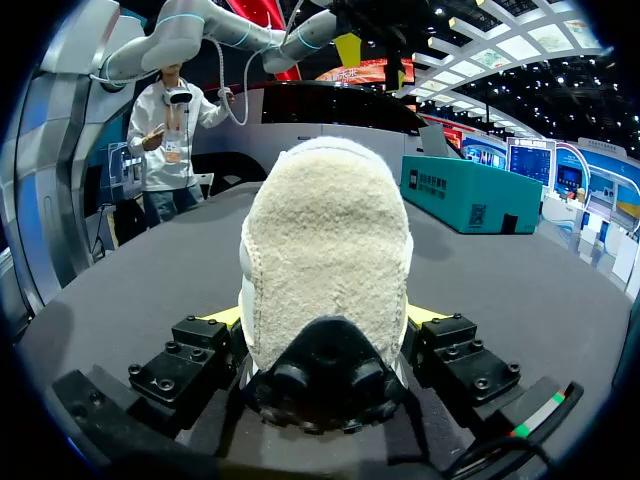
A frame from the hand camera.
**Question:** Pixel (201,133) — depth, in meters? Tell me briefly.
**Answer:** The camera is separated from pixel (201,133) by 2.279 m.

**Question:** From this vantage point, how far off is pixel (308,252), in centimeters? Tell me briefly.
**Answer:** From the viewpoint of this photo, pixel (308,252) is 6.6 cm away.

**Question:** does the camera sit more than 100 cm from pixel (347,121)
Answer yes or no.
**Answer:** Yes.

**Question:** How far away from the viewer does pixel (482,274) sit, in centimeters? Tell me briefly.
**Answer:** The estimated depth of pixel (482,274) from the camera is 21.2 cm.

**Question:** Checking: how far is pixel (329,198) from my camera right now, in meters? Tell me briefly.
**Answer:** Measured from the camera, pixel (329,198) is 0.065 m away.

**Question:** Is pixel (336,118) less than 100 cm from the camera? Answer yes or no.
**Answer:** No.

